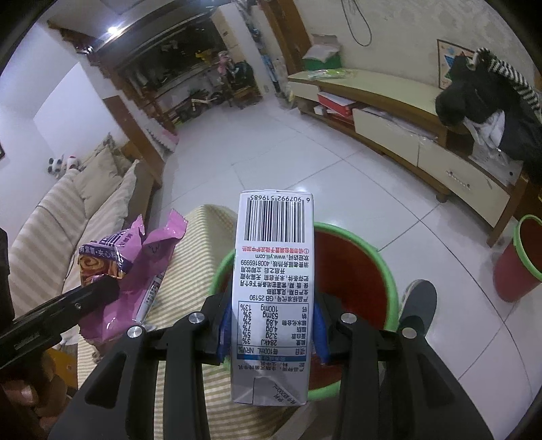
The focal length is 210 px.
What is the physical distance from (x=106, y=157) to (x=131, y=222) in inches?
29.02

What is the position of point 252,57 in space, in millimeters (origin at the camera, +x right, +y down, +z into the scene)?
(-257, -2332, 2117)

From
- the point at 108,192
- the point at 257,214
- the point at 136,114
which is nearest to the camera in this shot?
the point at 257,214

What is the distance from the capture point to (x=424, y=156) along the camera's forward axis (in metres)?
0.70

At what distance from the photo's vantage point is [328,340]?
0.232 ft

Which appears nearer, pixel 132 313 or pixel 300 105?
pixel 132 313

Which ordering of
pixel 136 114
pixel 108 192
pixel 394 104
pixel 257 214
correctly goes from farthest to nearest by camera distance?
pixel 136 114
pixel 108 192
pixel 394 104
pixel 257 214

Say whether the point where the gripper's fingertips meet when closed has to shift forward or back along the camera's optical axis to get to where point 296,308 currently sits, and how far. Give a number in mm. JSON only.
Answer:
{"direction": "back", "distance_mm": 42}

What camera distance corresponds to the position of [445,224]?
25.59 inches

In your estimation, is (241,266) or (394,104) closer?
(241,266)

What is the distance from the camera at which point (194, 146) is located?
7.422 ft

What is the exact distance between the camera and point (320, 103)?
1.36 metres

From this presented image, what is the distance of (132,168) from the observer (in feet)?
4.65

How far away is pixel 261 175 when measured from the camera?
4.267 ft

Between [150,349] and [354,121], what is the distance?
1347 millimetres

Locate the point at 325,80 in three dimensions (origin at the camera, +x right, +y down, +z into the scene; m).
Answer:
(0.350, -0.955, 1.063)

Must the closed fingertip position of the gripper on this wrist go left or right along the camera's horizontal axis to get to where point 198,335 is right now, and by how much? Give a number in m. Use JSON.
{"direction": "left", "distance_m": 0.030}

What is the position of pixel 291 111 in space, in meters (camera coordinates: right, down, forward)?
(0.210, -1.203, 1.900)

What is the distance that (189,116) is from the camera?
11.901 feet

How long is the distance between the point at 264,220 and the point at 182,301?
306 mm

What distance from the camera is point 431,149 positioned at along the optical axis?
2.087 ft

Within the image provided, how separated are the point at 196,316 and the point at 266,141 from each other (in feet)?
5.60

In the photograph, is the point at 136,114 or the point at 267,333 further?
the point at 136,114

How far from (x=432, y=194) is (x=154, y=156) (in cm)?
253.7

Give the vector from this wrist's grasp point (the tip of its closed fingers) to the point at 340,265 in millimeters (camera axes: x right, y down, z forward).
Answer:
(111, 25, 195)

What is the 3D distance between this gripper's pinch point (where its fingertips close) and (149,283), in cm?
9.3

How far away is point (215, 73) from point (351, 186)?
4257 mm
